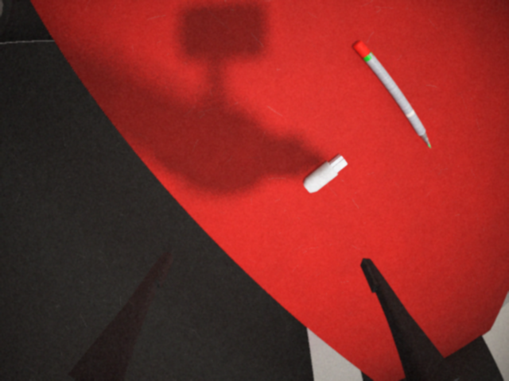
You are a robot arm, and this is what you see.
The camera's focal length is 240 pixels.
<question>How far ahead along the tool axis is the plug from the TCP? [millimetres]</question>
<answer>134</answer>
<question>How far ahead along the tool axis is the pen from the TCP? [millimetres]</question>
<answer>134</answer>
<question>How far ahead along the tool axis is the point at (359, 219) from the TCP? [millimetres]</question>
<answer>150</answer>
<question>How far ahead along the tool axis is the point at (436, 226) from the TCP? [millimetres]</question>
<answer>153</answer>
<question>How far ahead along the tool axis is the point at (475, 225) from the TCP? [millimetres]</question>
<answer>155</answer>
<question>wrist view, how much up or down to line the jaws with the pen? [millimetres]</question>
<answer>92 up</answer>
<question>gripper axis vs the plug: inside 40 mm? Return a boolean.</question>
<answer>false</answer>
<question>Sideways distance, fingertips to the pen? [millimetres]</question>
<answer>126 to the right</answer>
